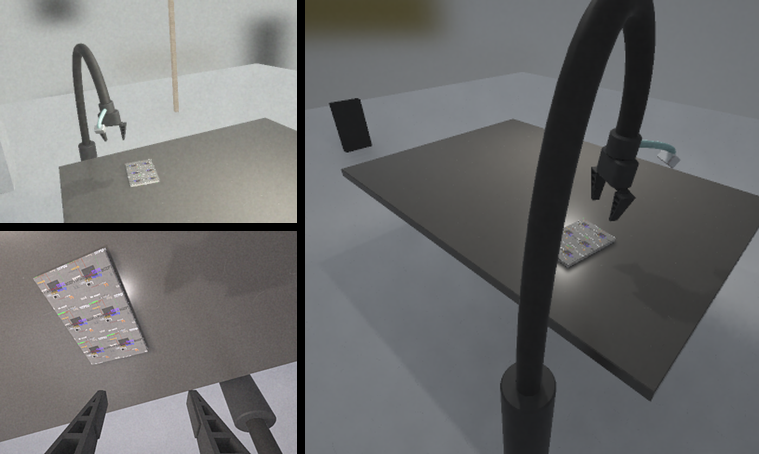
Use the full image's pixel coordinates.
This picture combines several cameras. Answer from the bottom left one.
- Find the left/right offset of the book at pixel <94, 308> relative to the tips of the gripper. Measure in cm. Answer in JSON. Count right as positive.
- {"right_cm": -8.4}
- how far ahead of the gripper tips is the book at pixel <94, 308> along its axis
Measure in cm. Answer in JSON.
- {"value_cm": 15.6}
